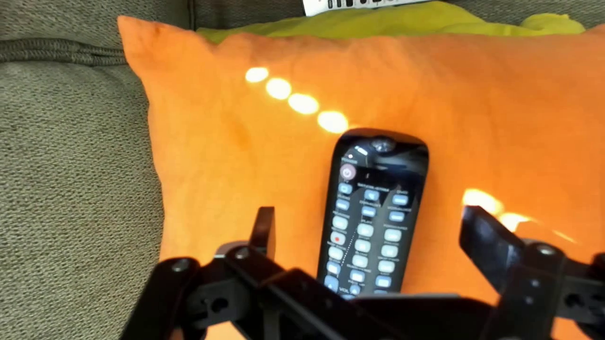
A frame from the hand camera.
Give me the difference in range between the point at (359, 284) and the point at (482, 318), the first being farther.
=> About 3.9 inches.
Depth of the point at (501, 218) from the viewer?
=> About 7.5 inches.
In three-dimensional space, how far apart are the point at (359, 284) and the point at (339, 182)?
=> About 2.2 inches.
Please tell me the depth of the point at (100, 303) as seen from the camera.
=> About 10.5 inches.
From the camera, how far is the point at (295, 311)?
=> About 3.3 inches.
Need depth of the point at (465, 284) from the camera.
=> About 7.7 inches.
Checking: how far is the point at (339, 182) from my camera right now?
=> About 7.0 inches.
